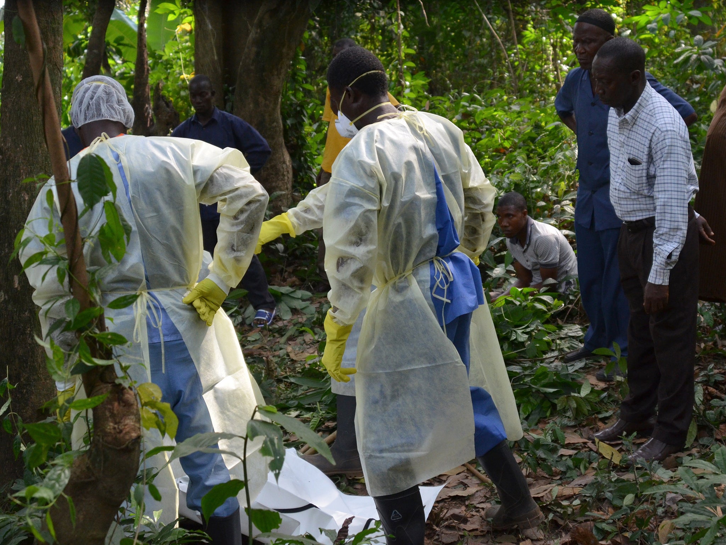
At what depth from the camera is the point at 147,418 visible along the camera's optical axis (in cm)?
150

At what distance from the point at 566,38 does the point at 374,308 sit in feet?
28.5

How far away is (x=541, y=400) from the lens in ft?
12.7

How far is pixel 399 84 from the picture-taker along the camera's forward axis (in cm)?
786

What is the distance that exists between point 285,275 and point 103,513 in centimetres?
512

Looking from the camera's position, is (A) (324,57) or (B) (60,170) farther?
(A) (324,57)

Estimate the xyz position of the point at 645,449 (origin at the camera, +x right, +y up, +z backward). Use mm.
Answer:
(1240, -778, -3145)

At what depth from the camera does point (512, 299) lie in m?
4.50

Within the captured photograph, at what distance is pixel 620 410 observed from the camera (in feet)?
11.6

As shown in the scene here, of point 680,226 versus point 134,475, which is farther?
point 680,226

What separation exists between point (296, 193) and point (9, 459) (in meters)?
4.69

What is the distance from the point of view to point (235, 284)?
278cm

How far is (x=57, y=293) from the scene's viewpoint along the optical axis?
247cm

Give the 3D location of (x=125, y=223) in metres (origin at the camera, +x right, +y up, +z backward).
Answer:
(-0.51, 0.11, -1.54)

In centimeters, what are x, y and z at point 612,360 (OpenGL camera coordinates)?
(142, -50, -410)

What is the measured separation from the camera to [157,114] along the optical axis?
7.31 m

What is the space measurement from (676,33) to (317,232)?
4666 mm

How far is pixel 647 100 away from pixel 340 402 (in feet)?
6.52

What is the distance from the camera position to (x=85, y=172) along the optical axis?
4.43ft

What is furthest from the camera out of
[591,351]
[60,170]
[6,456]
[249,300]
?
[249,300]

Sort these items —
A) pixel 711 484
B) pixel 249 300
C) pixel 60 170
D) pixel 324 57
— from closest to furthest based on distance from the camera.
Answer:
pixel 60 170 < pixel 711 484 < pixel 249 300 < pixel 324 57

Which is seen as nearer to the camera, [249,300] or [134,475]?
[134,475]

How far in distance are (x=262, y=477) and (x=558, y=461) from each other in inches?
55.1
